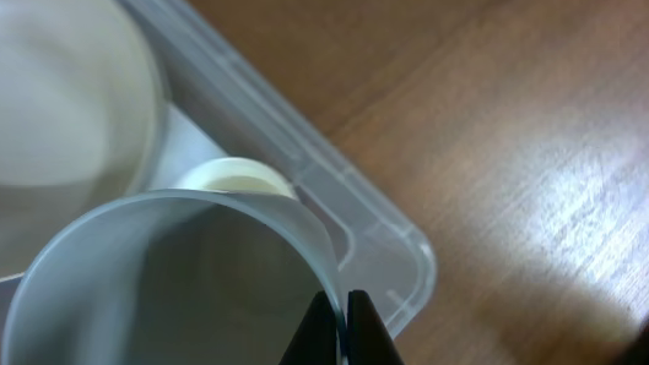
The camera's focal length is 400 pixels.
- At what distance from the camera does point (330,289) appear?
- approx. 8.6 centimetres
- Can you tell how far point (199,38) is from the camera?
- approx. 23.0 centimetres
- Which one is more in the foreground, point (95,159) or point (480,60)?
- point (95,159)
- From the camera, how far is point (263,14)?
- approx. 33.6 centimetres
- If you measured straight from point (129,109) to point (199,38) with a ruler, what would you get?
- approx. 9.1 centimetres
